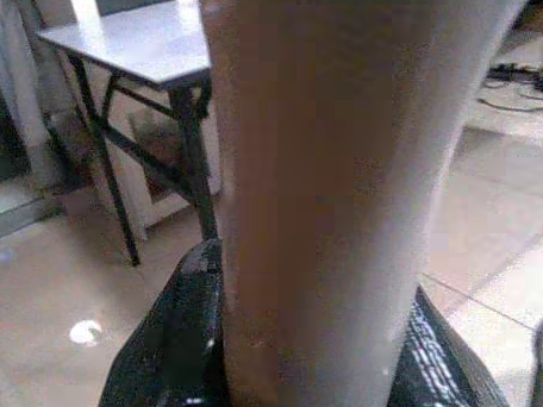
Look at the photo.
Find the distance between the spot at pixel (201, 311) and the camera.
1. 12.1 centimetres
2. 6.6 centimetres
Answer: 2
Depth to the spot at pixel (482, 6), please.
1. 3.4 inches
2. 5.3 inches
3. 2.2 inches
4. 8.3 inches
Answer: 3
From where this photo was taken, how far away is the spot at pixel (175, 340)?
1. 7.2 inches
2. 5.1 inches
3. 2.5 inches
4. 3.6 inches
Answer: 3
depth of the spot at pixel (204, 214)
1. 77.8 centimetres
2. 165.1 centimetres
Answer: 1
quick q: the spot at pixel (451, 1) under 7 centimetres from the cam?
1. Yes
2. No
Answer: 1
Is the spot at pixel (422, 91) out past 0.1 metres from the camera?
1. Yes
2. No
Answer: 2
